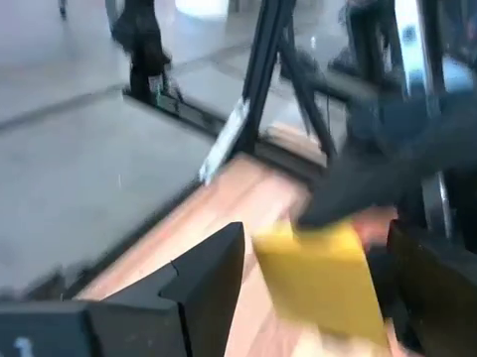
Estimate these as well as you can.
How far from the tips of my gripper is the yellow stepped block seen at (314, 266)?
21 mm
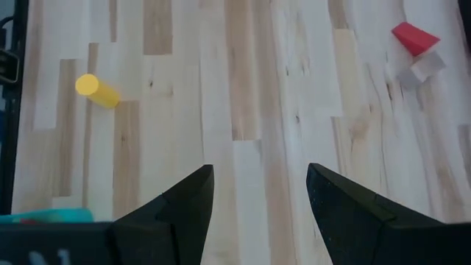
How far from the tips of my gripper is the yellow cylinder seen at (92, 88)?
290 mm
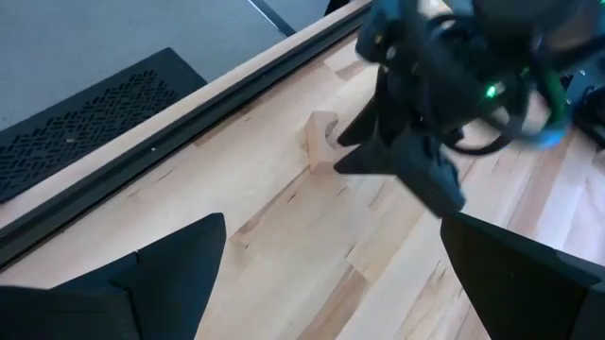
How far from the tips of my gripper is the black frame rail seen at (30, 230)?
248 mm
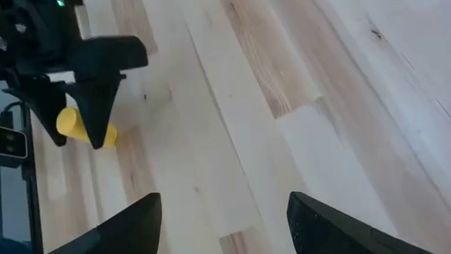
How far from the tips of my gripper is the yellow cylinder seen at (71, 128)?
229 mm
